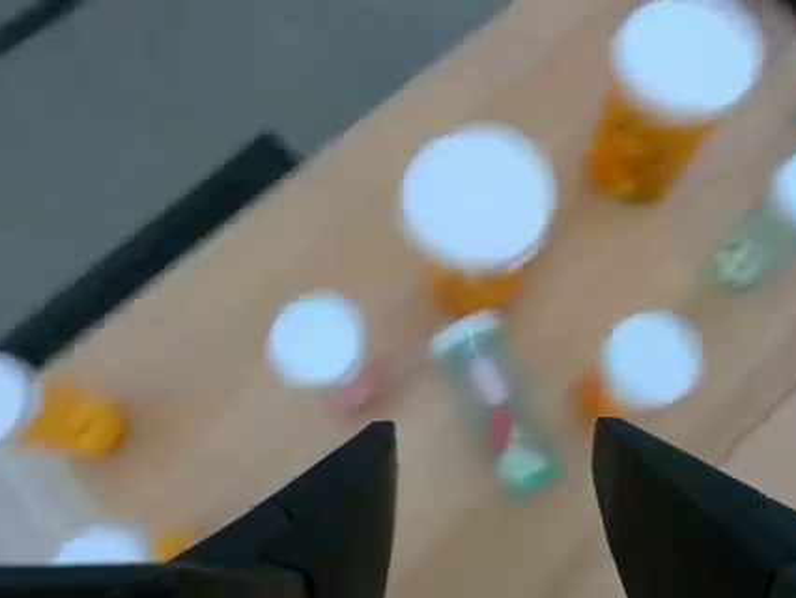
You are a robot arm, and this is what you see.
Work out how far the large white-capped orange bottle @ column 479, row 206 is from the camera's viewpoint.
roughly 173 mm
Is the arm lined up on the large white-capped orange bottle @ column 479, row 206, give or take 20 mm? True or false?
false
